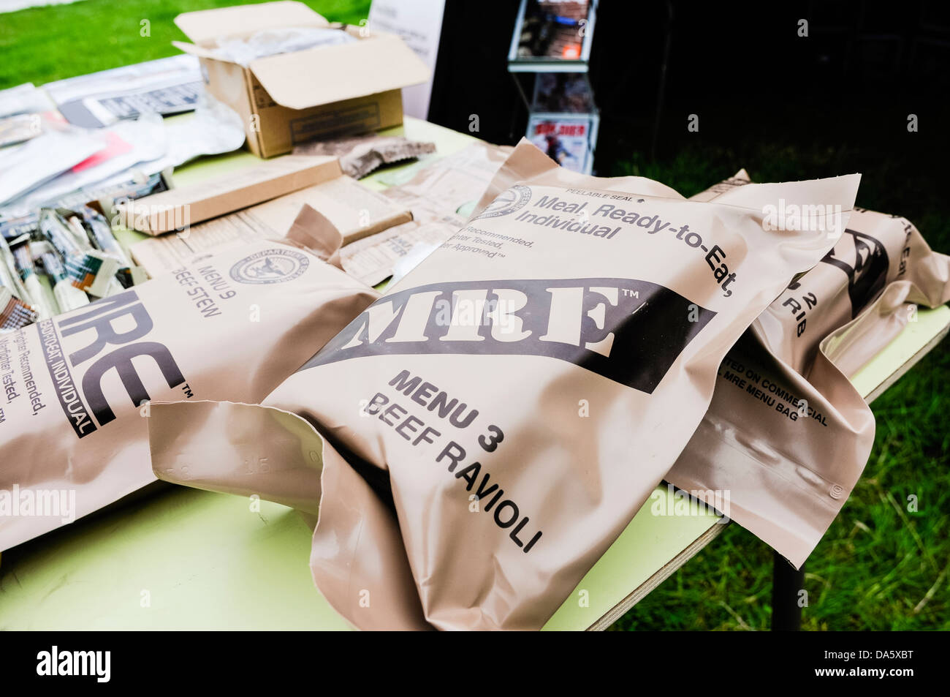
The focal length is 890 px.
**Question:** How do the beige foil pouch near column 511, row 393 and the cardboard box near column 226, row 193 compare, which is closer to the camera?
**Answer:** the beige foil pouch

